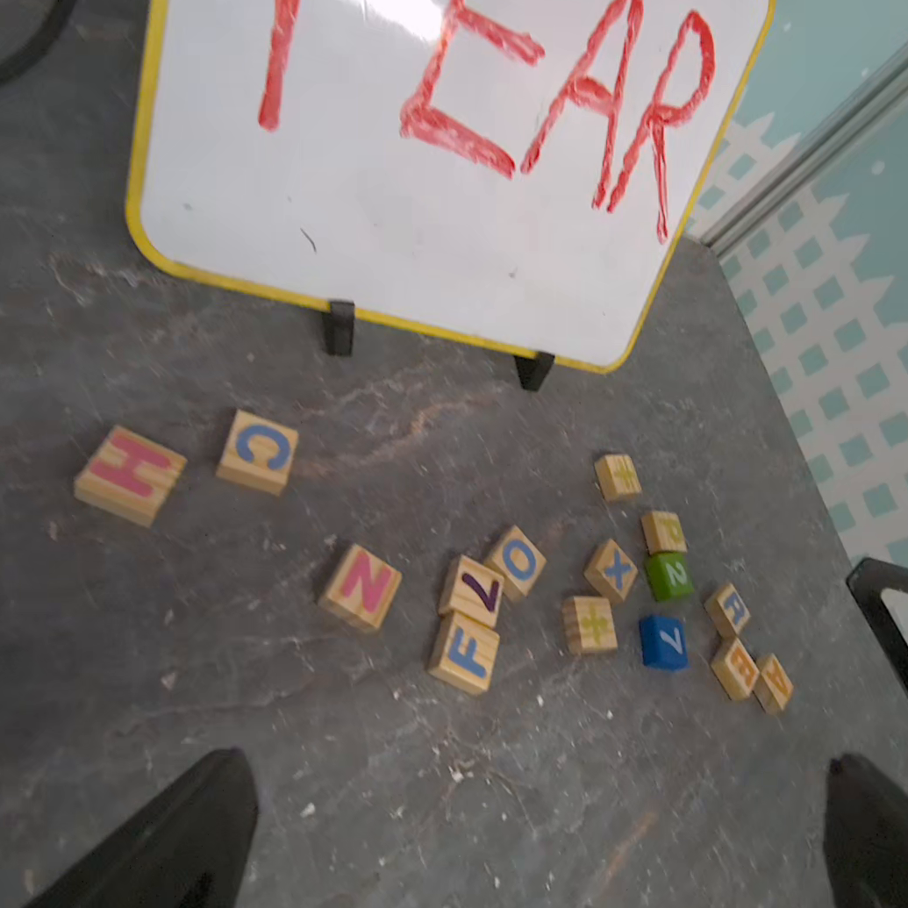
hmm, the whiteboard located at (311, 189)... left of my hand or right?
I'd say left.
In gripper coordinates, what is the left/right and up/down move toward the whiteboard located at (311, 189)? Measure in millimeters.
It's 113 millimeters to the left and 64 millimeters up.
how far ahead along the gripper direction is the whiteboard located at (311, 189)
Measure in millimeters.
Roughly 266 millimeters ahead of the tips.
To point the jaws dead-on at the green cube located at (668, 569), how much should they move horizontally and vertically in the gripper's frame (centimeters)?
Aligning the claw with the green cube located at (668, 569) in the gripper frame takes 10.1 centimeters to the right and 17.9 centimeters down.
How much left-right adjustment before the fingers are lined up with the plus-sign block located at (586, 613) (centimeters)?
Something like 3.5 centimeters to the right.
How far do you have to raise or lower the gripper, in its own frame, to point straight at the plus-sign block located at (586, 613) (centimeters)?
Go 16.3 centimeters down.
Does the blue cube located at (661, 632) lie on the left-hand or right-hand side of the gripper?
Right.
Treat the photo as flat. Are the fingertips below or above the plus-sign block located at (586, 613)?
In the photo, the fingertips are below the plus-sign block located at (586, 613).
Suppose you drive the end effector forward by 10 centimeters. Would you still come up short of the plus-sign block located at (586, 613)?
yes
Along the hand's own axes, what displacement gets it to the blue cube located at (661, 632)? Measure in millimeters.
The TCP reaches the blue cube located at (661, 632) after a tool-frame translation of 89 millimeters to the right, 196 millimeters down and 245 millimeters forward.
